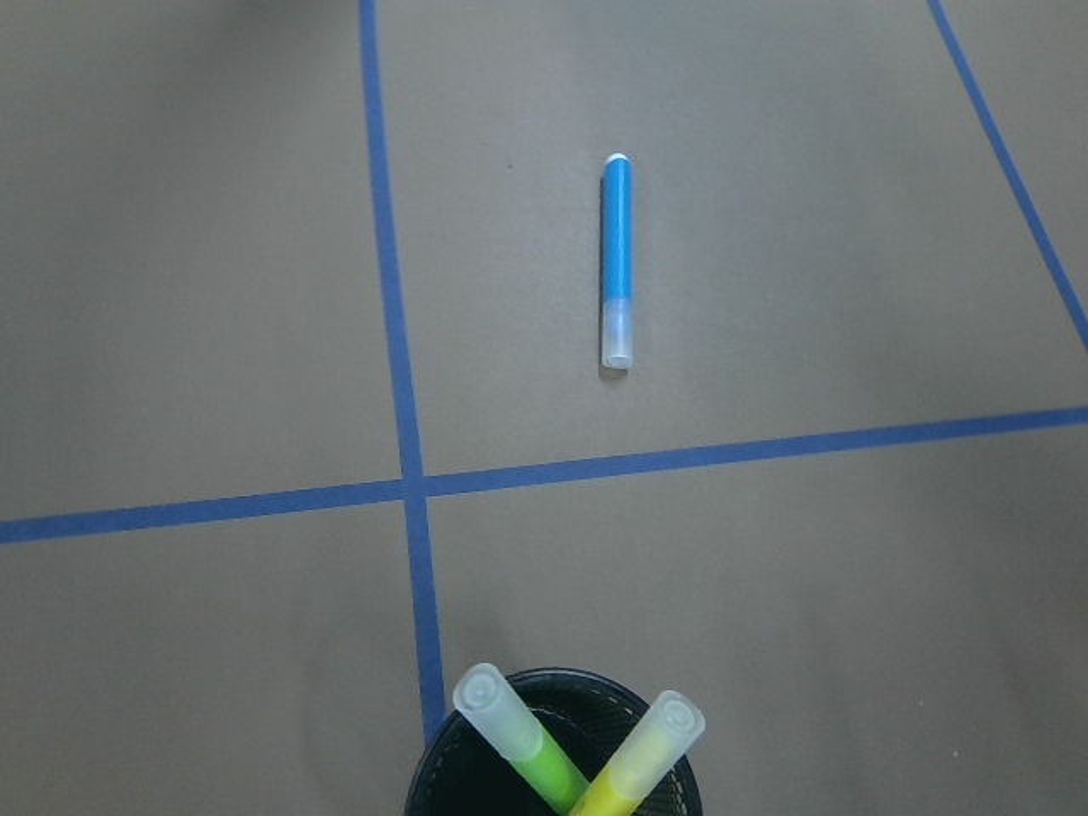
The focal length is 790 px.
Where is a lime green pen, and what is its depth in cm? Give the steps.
Position in the image: (485, 697)
Edges: (502, 755), (537, 723)
Size in pixels = √((537 - 502)² + (755 - 723)²) = 47 px
Real size ≈ 1.4 cm
Distance = focal length · real size / size in pixels = 790 · 1.4 / 47 = 23.5 cm
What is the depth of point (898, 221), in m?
0.476
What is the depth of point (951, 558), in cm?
39.1
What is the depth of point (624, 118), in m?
0.480
